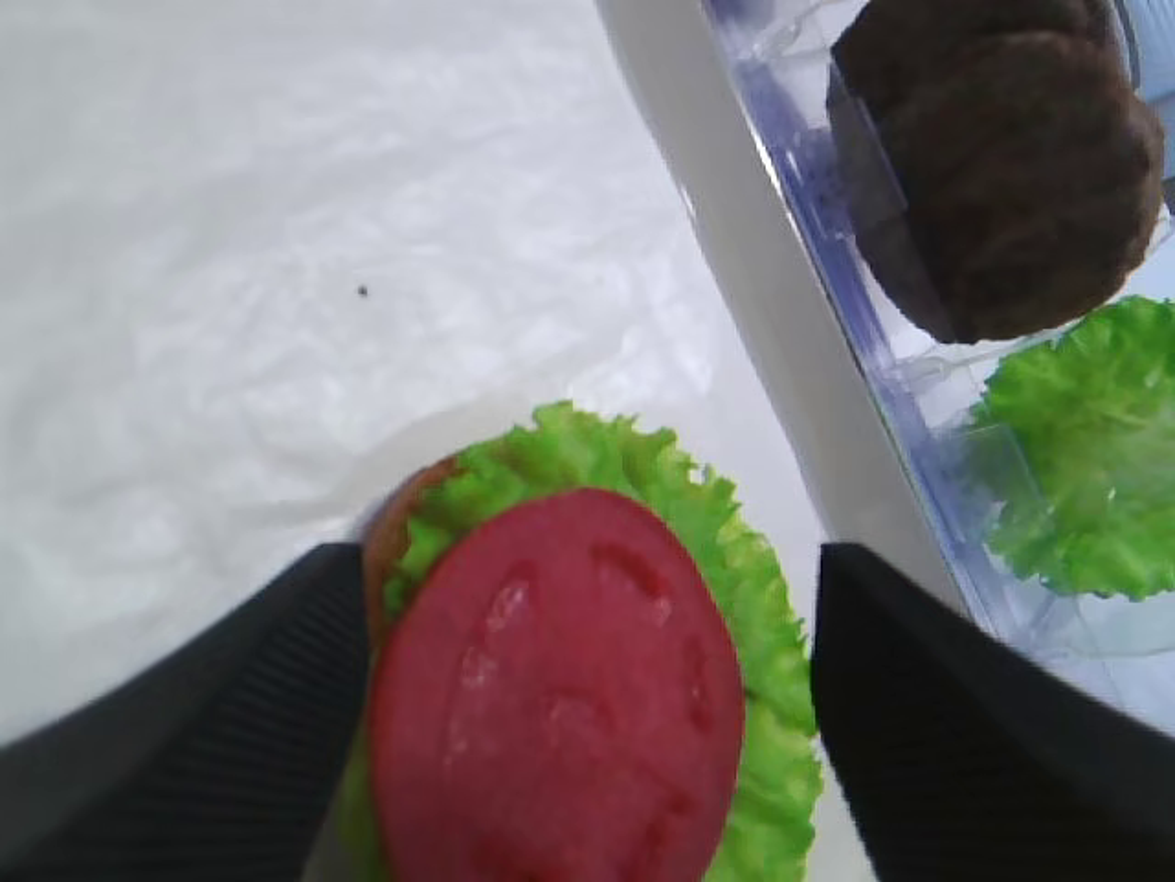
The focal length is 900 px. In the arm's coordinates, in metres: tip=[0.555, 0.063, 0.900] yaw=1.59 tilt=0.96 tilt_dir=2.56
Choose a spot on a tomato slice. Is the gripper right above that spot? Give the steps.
Tomato slice: pixel (557, 699)
Spot straight below the gripper: (443, 635)
Offset right in the picture: about 0.026 m
Offset up in the picture: about -0.009 m
Picture right, in the arm's axes = (cos(yaw), sin(yaw)) = (cos(1.59), sin(1.59)) = (-0.019, 1.000)
Picture up, in the arm's axes = (-sin(yaw), cos(yaw)) = (-1.000, -0.019)
Move = offset right * picture right + offset up * picture up = 0.026 * (-0.019, 1.000) + (-0.009) * (-1.000, -0.019) = (0.009, 0.026) m
New position = tip + move = (0.555, 0.063) + (0.009, 0.026) = (0.564, 0.089) m
Length of the move = sqrt(0.009^2 + 0.026^2) = 0.028 m
Lined up (within 0.02 m)? 0.028 >= 0.02, so no
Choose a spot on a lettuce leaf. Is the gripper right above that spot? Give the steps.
Lettuce leaf: pixel (573, 449)
Spot straight below the gripper: (443, 635)
Offset right in the picture: about 0.031 m
Offset up in the picture: about 0.039 m
Picture right, in the arm's axes = (cos(yaw), sin(yaw)) = (cos(1.59), sin(1.59)) = (-0.019, 1.000)
Picture up, in the arm's axes = (-sin(yaw), cos(yaw)) = (-1.000, -0.019)
Move = offset right * picture right + offset up * picture up = 0.031 * (-0.019, 1.000) + 0.039 * (-1.000, -0.019) = (-0.040, 0.030) m
New position = tip + move = (0.555, 0.063) + (-0.040, 0.030) = (0.515, 0.093) m
Length of the move = sqrt((-0.040)^2 + 0.030^2) = 0.050 m
Lined up (within 0.02 m)? 0.050 >= 0.02, so no
